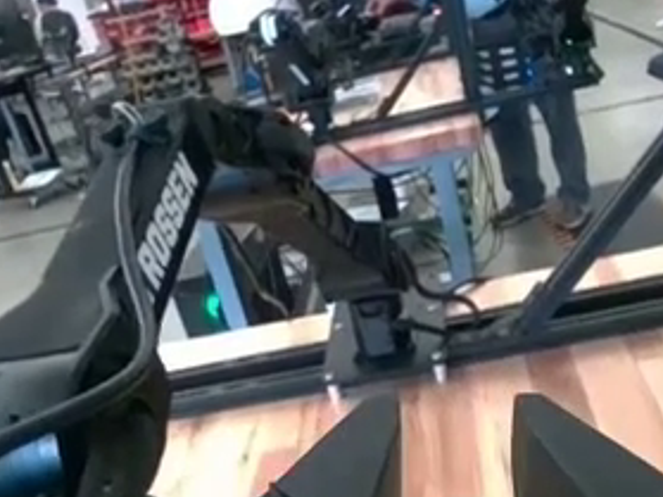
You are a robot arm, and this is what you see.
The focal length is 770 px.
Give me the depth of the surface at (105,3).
536.9 cm.
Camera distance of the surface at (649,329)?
74.0 cm.
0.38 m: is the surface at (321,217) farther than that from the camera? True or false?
True.
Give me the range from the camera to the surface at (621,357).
70.3 cm.
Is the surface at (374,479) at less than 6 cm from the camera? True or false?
False.
